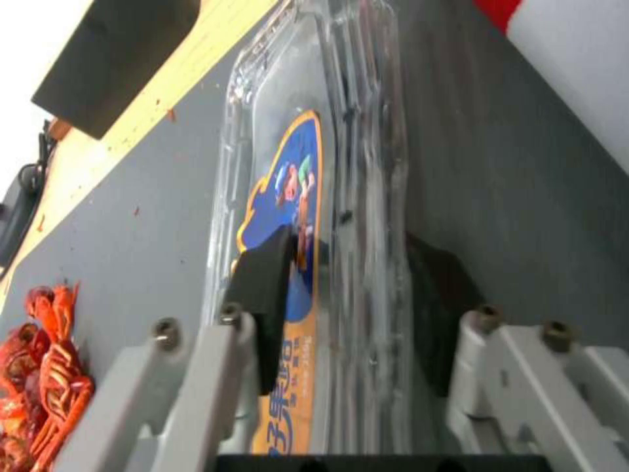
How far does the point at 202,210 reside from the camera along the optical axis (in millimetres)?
251

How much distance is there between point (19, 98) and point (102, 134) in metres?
0.30

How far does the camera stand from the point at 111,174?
40.5 centimetres

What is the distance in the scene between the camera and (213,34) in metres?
0.34

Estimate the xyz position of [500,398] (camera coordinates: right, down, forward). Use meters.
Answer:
(0.045, 0.030, 0.078)

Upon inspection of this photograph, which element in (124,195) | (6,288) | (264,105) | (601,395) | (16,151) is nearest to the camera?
(601,395)

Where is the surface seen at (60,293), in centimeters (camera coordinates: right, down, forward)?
(-28.3, 4.7, 34.8)

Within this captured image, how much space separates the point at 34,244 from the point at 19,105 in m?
0.25

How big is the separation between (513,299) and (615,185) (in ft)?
0.14

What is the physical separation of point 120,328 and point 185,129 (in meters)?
0.15

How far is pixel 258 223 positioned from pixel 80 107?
0.41 metres

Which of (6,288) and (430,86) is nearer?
(430,86)

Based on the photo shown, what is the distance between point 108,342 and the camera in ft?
0.92

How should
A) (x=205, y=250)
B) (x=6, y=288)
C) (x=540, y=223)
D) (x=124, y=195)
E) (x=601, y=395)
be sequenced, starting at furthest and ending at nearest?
(x=6, y=288) → (x=124, y=195) → (x=205, y=250) → (x=540, y=223) → (x=601, y=395)

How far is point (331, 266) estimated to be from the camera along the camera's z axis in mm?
125

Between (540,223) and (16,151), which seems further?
(16,151)

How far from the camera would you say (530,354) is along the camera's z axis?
0.237 ft

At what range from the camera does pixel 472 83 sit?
0.475 ft

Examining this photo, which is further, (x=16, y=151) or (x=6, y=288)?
(x=16, y=151)

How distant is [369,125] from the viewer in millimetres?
141

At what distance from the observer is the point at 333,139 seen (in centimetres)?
14.2

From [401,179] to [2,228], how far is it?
74.4 cm

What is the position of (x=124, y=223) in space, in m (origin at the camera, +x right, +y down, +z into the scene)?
(-0.205, -0.011, 0.337)
